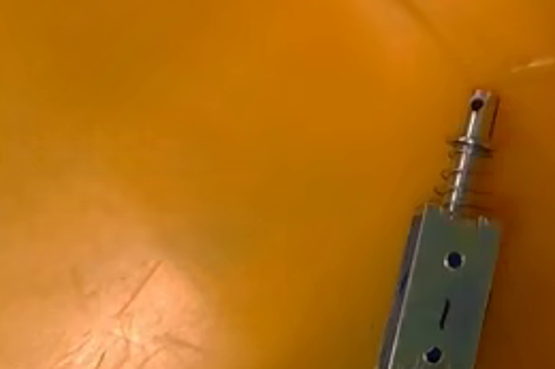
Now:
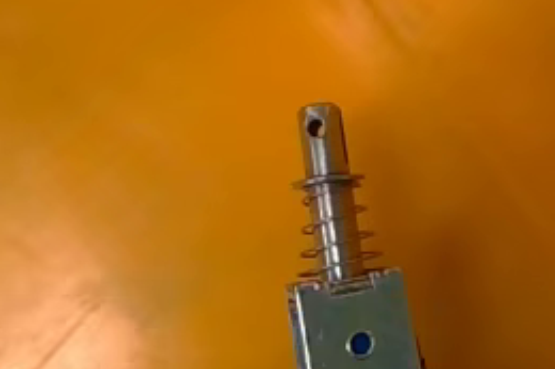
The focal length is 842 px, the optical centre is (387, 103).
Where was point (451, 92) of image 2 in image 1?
[455, 42]
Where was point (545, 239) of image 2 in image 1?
[548, 163]
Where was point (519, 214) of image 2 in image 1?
[524, 143]
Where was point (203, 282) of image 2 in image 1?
[258, 222]
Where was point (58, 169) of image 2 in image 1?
[128, 137]
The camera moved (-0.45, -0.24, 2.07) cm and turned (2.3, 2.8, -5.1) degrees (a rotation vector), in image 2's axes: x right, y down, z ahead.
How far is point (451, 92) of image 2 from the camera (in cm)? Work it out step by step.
Same point in image 1: (455, 42)
Lens distortion: small
With the camera's turn undone = (455, 42) rotated by (-2.3, -2.8, 5.1) degrees = (417, 80)
Parallax in x = 417 − 451 = -34 px
Pixels from centre = 417 − 387 = 30 px
Depth = (focal length × move right − pixels from centre × move ahead) ÷ parallax = (842 × (-0.45) − 30 × 2.07) ÷ (-34) = (-378.9 − 62.1) ÷ (-34) = -441 ÷ (-34) = 13.0 cm
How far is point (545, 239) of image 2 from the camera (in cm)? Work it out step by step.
Same point in image 1: (548, 163)
Lens distortion: small
With the camera's turn undone = (548, 163) rotated by (-2.3, -2.8, 5.1) degrees = (499, 209)
Parallax in x = 499 − 545 = -46 px
Pixels from centre = 499 − 387 = 112 px
Depth = (focal length × move right − pixels from centre × move ahead) ÷ parallax = (842 × (-0.45) − 112 × 2.07) ÷ (-46) = (-378.9 − 231.84) ÷ (-46) = -610.74 ÷ (-46) = 13.3 cm
